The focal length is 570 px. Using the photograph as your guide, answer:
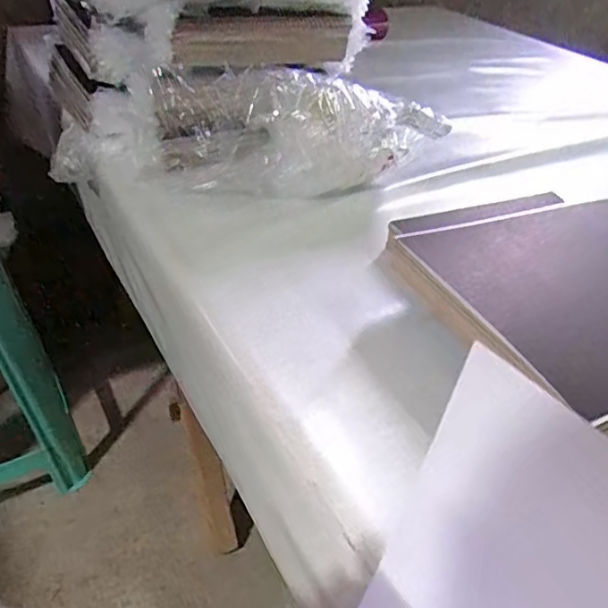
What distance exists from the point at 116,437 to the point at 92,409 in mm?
90

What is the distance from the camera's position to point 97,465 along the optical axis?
129.9cm

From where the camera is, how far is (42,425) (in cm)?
131.9

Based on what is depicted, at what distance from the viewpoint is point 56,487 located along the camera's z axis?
1.290 meters

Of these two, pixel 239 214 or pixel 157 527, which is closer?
pixel 239 214

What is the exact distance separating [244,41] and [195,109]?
15.1cm

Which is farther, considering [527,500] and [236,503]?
[236,503]

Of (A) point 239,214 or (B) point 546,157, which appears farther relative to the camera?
(B) point 546,157

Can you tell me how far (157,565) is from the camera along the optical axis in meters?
1.162

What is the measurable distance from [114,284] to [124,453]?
390mm

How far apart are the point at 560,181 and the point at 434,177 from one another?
0.206 m

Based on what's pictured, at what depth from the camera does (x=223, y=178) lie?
0.718 metres

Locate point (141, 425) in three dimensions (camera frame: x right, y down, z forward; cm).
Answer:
(-38.0, 28.4, 133.1)

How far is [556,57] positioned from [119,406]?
1.263 meters

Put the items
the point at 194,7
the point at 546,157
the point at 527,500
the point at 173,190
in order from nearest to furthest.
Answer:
1. the point at 527,500
2. the point at 194,7
3. the point at 173,190
4. the point at 546,157

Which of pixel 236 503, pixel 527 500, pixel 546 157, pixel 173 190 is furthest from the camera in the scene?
pixel 236 503

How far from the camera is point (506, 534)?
0.265m

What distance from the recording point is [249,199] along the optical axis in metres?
0.737

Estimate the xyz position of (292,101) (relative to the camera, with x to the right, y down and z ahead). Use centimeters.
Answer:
(-1.3, -23.8, 66.6)

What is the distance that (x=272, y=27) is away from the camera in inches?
28.61

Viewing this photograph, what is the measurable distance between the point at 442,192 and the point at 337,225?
17.0cm

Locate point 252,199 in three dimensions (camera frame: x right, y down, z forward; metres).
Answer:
(-0.067, -0.135, 0.737)

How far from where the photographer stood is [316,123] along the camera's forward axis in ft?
2.237
